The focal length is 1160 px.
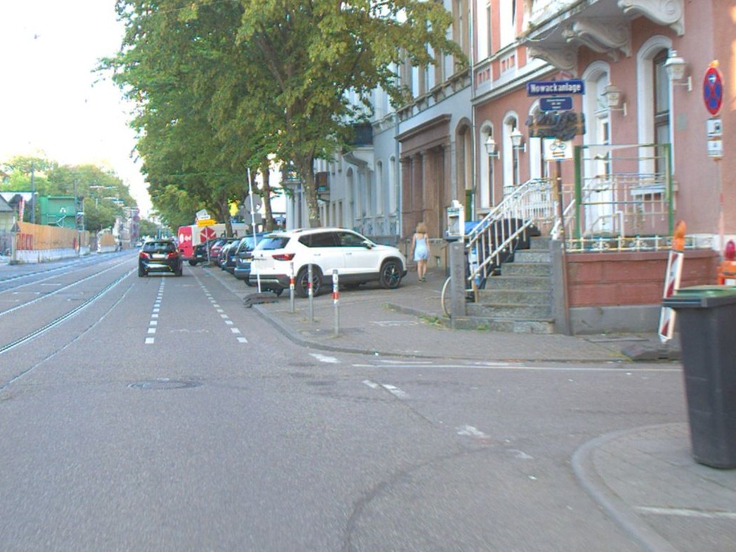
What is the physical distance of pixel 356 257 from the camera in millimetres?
29108

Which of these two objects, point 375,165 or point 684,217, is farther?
point 375,165

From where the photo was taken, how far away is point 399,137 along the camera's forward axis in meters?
42.2

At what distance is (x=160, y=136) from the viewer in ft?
188

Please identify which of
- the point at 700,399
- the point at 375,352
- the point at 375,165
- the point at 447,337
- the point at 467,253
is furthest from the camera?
the point at 375,165

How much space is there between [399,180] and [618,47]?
2336 centimetres

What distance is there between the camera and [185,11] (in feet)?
88.3

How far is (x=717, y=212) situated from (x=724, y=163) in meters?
2.21

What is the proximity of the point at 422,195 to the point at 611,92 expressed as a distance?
67.6 feet

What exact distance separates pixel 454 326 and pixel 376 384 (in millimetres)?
5980

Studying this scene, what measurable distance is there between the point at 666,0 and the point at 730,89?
1.76 metres

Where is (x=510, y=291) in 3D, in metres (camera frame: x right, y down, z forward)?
(2.14, 0.21, 17.58)

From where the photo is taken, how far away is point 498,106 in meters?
30.4

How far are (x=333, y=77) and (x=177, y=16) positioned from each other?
4362mm

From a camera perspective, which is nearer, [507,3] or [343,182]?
[507,3]

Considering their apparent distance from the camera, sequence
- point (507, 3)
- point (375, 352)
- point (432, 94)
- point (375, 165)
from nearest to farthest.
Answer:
point (375, 352) → point (507, 3) → point (432, 94) → point (375, 165)

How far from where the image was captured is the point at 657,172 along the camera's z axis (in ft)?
59.6

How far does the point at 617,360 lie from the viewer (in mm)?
14559

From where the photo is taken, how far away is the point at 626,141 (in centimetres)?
2014

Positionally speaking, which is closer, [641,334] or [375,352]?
[375,352]

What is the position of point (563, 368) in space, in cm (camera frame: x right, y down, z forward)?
(218, 98, 1324)

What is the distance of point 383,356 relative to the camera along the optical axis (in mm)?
14728

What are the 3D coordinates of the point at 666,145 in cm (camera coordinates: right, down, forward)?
(424, -178, 1680)
